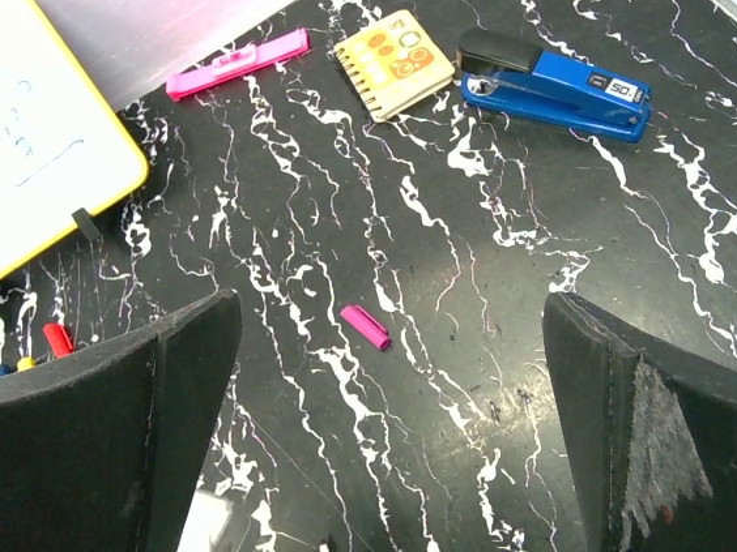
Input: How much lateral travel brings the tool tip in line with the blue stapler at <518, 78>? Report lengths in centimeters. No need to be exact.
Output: right 9
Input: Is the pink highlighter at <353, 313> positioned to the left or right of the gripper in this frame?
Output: left
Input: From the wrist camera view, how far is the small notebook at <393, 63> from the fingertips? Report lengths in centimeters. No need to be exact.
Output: 36
